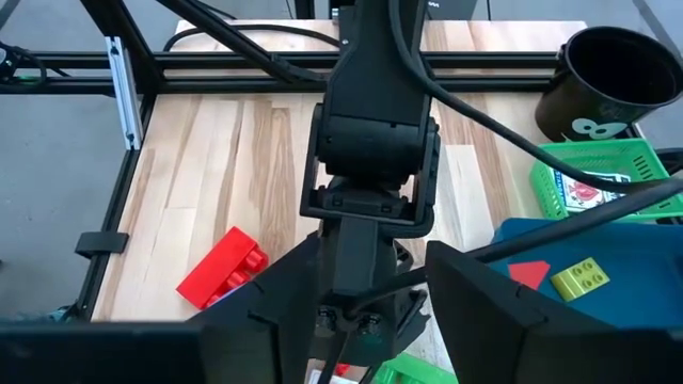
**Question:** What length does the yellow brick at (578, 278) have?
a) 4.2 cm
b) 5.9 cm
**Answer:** b

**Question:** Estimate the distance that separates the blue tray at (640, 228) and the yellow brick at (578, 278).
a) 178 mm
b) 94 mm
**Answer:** b

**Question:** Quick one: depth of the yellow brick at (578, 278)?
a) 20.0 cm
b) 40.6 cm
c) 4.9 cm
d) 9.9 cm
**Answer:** b

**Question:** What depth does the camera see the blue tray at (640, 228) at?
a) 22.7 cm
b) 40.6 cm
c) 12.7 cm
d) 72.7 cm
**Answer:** b

